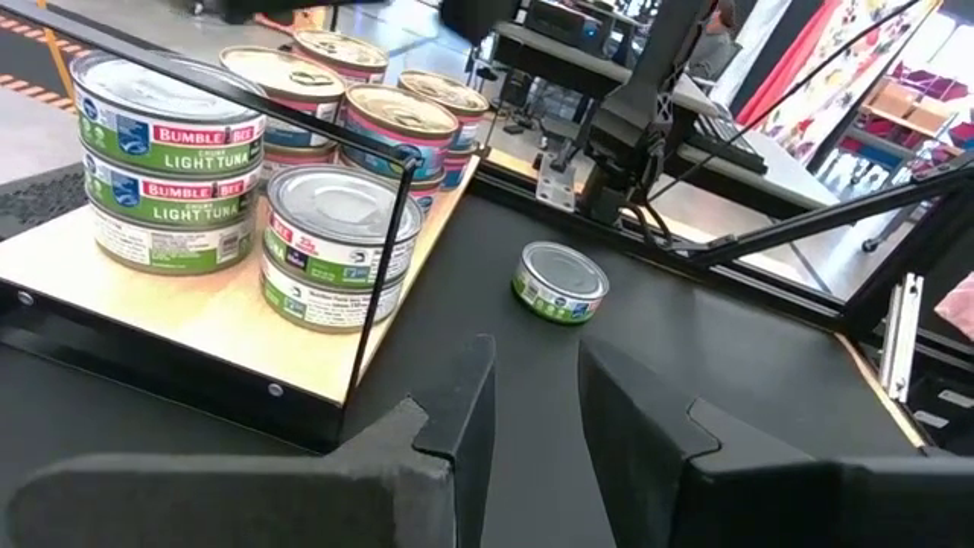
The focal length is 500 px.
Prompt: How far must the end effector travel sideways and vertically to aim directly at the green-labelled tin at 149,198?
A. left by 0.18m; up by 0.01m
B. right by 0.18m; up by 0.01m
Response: A. left by 0.18m; up by 0.01m

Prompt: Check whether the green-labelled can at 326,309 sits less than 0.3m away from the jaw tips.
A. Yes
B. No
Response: A. Yes

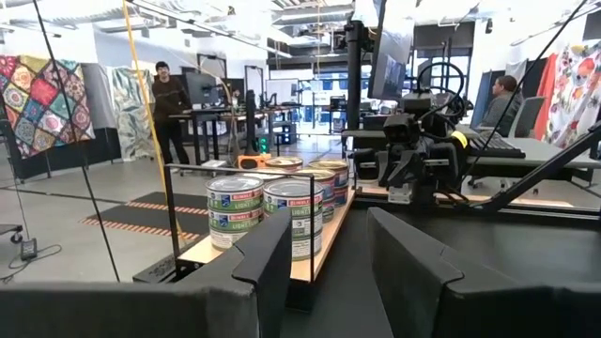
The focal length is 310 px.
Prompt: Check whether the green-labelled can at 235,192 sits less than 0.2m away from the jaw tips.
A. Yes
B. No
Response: B. No

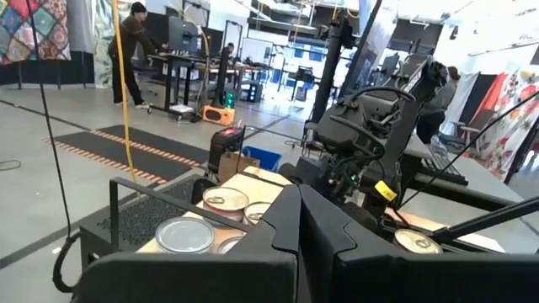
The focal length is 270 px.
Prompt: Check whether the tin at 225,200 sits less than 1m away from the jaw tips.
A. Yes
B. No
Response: A. Yes

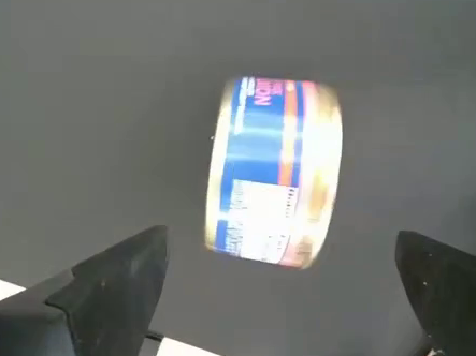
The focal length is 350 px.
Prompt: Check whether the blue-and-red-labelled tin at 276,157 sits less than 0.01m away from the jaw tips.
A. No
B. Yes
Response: A. No

